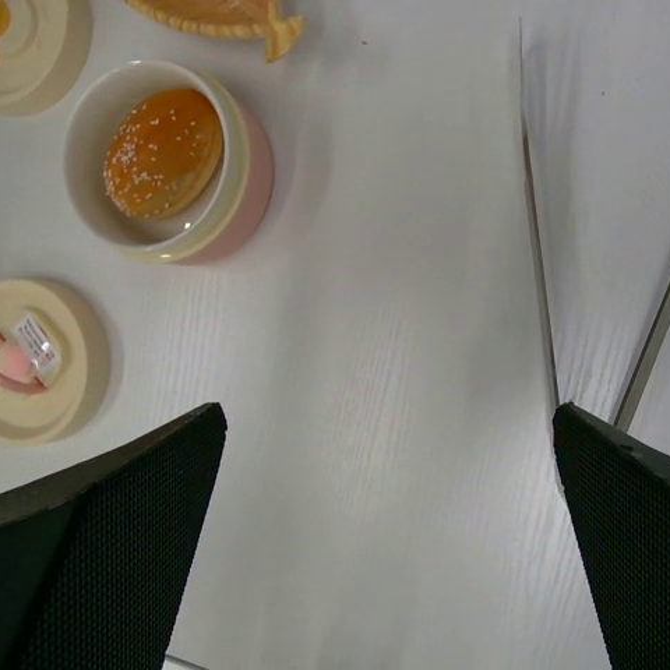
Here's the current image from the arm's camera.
**Question:** hmm, the round cream lid at (x=18, y=418)... left of my hand or right?
**Answer:** Left for the round cream lid at (x=18, y=418).

**Question:** Estimate how much forward motion is left before the fingertips draw even with the round cream lid at (x=18, y=418). Give it in inches.
**Answer:** Roughly 4.8 inches.

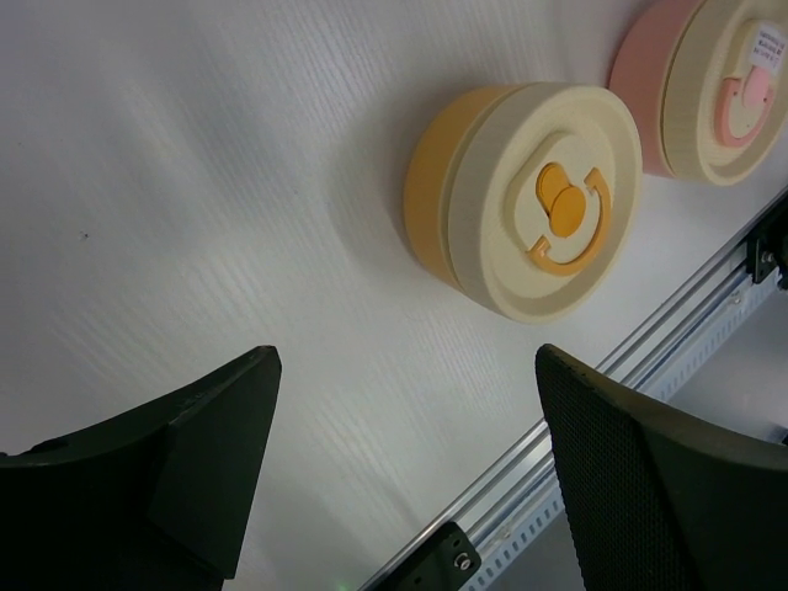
**Question:** hmm, the round cream lid at (x=546, y=190)... left of my hand or right?
**Answer:** Right for the round cream lid at (x=546, y=190).

**Question:** Estimate how much forward motion is left before the fingertips draw even with the round cream lid at (x=546, y=190). Give it in inches.
**Answer:** Roughly 3.7 inches.

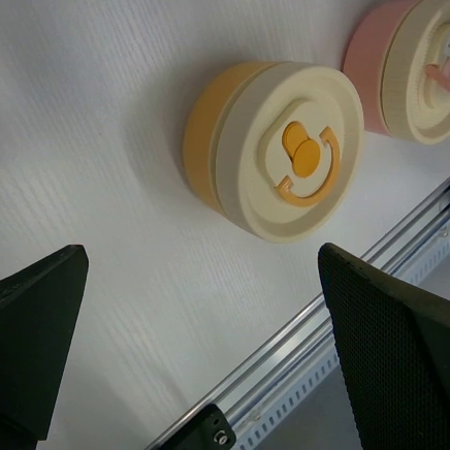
**Question:** hmm, the lid at (x=290, y=140)... left of my hand or right?
**Answer:** Right for the lid at (x=290, y=140).

**Question:** Estimate how much forward motion is left before the fingertips draw even with the lid at (x=290, y=140). Give it in inches.
**Answer:** Roughly 4.0 inches.

